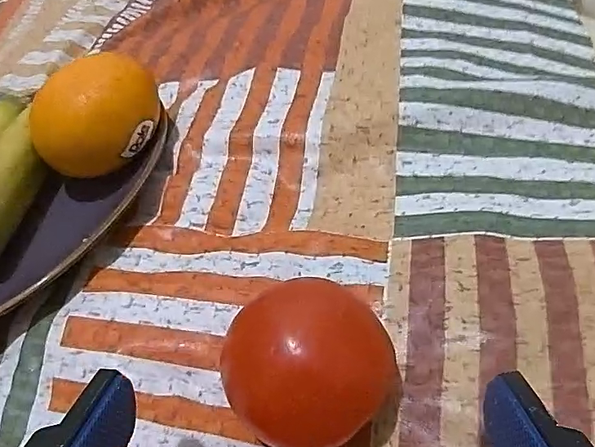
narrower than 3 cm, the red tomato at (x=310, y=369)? no
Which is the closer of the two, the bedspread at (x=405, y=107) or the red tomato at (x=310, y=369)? red tomato
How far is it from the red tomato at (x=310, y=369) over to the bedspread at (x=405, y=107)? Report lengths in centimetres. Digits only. 14.3
